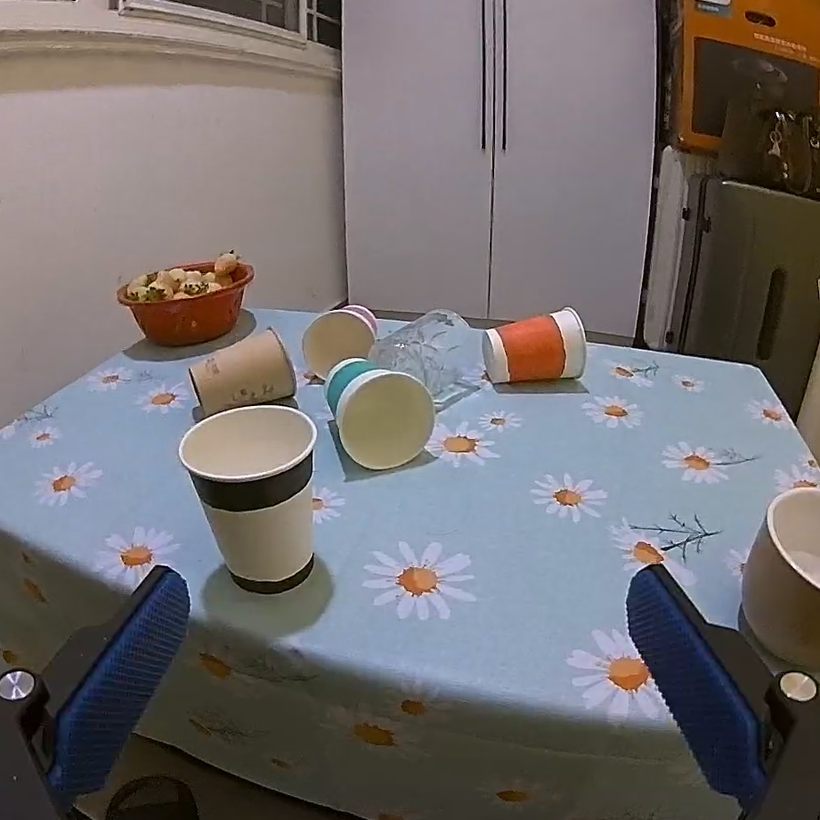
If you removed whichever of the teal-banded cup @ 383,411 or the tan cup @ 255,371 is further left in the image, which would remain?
the teal-banded cup

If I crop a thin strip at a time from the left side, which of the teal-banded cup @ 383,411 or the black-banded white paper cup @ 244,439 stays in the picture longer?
the teal-banded cup

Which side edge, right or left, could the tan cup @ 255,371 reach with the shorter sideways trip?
left

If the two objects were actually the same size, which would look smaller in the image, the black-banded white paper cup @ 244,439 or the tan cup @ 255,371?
the tan cup

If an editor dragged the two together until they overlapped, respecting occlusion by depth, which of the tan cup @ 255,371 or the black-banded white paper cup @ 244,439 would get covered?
the tan cup

